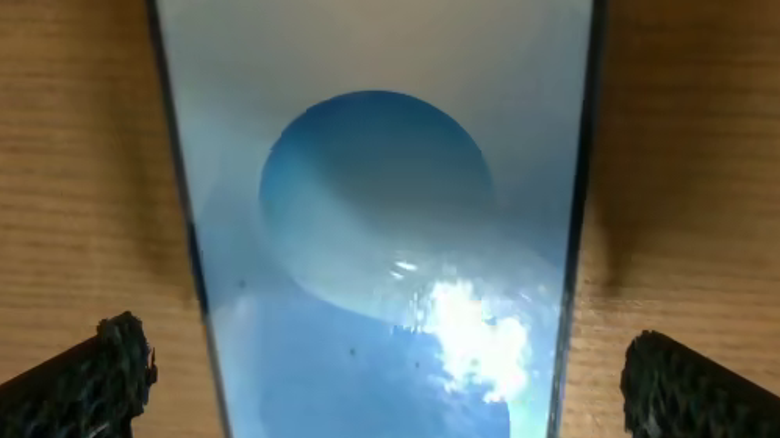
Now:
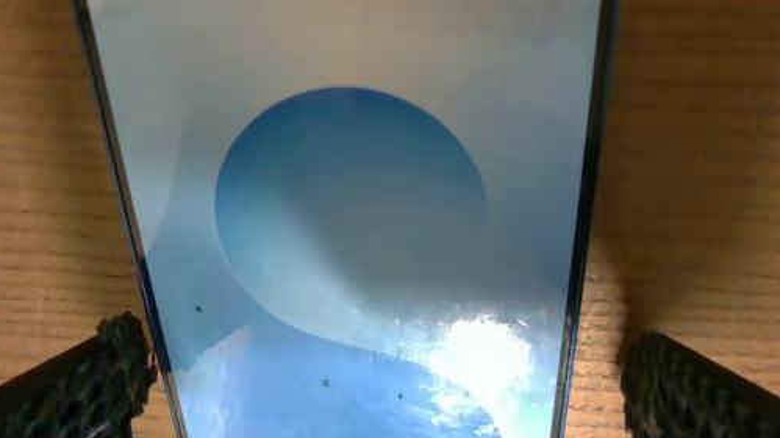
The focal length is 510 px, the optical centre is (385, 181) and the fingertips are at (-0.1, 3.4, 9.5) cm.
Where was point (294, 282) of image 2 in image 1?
[326, 260]
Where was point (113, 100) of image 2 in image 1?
[178, 104]
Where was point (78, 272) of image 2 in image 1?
[132, 253]
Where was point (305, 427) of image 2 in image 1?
[329, 392]
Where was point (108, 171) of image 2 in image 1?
[168, 164]
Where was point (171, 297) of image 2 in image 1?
[217, 274]
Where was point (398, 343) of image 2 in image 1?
[416, 316]
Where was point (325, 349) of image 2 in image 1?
[351, 321]
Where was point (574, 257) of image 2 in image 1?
[569, 247]
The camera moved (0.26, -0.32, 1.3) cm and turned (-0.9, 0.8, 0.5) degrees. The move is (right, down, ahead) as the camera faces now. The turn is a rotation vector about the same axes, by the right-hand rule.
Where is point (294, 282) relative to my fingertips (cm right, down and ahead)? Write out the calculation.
In image 1: (326, 260)
Lens distortion: small
Without the rotation = (326, 260) rotated by (0.9, -0.8, -0.5) degrees = (320, 252)
Disparity in y = 252 - 282 = -30 px
Pixels from centre = 252 - 181 = 71 px
Depth = (focal length * move down - pixels from centre * move ahead) / disparity = (510 * (-0.32) - 71 * 1.3) / (-30) = (-163.2 - 92.3) / (-30) = -255.5 / (-30) = 8.5 cm
Right of the camera = (x - centre x) * depth / focal length = (294 - 385) * 8.5 / 510 = -1.5 cm
Down from the camera = (y - centre y) * depth / focal length = (282 - 181) * 8.5 / 510 = 1.7 cm
From the fingertips = (right, down, depth) - fingertips = (-1.5, 1.7, 8.5) - (-0.1, 3.4, 9.5) = (-1.4, -1.7, -1.0) cm
Between the fingers? no
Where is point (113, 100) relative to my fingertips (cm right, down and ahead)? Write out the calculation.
In image 1: (178, 104)
Lens distortion: small
Without the rotation = (178, 104) rotated by (0.9, -0.8, -0.5) degrees = (168, 97)
Disparity in x = 168 - 113 = 55 px
Pixels from centre = 168 - 385 = -217 px
Depth = (focal length * move right - pixels from centre * move ahead) / disparity = (510 * 0.26 - (-217) * 1.3) / 55 = (132.6 - (-282.1)) / 55 = 414.7 / 55 = 7.5 cm
Right of the camera = (x - centre x) * depth / focal length = (113 - 385) * 7.5 / 510 = -4.0 cm
Down from the camera = (y - centre y) * depth / focal length = (100 - 181) * 7.5 / 510 = -1.2 cm
From the fingertips = (right, down, depth) - fingertips = (-4.0, -1.2, 7.5) - (-0.1, 3.4, 9.5) = (-3.9, -4.6, -2.0) cm
Between the fingers? no
